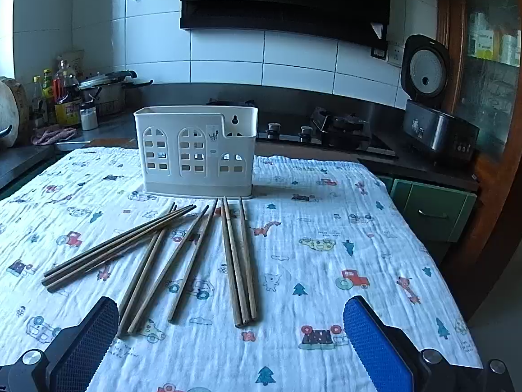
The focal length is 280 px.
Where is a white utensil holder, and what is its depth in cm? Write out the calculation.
Pixel: (195, 151)
Opposite edges: (139, 151), (254, 151)
Size in the image = 254 - 139 = 115 px
Physical size ≈ 18.8 cm
Depth = focal length * physical size / size in the image = 280 * 18.8 / 115 = 45.8 cm
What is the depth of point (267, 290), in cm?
29.4
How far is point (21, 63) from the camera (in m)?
0.786
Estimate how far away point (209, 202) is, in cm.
45.4
